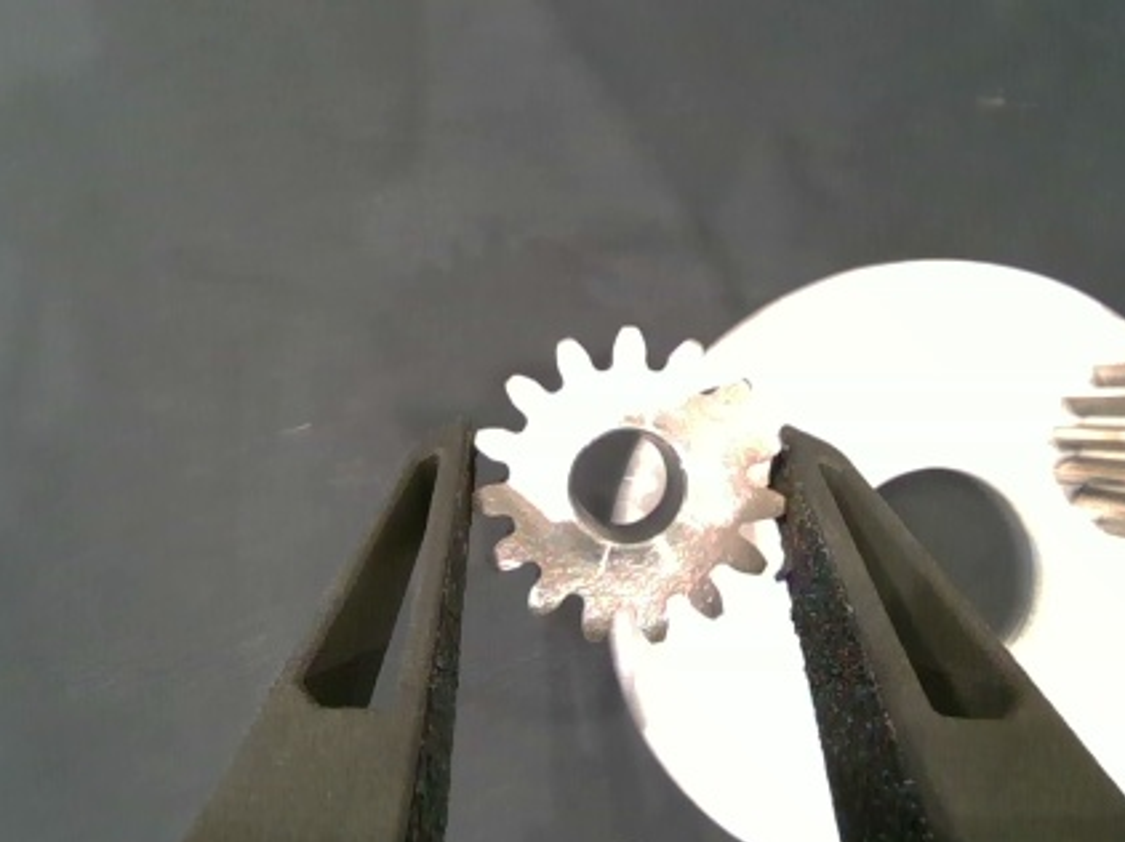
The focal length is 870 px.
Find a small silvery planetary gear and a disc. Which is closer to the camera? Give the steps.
Small silvery planetary gear: at (617, 563), depth ~ 11.5 cm
Disc: at (918, 361), depth ~ 18.4 cm
Depths: 11.5 < 18.4
Answer: small silvery planetary gear
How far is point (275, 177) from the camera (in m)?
0.182
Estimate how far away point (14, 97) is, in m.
0.179
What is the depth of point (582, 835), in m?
0.196
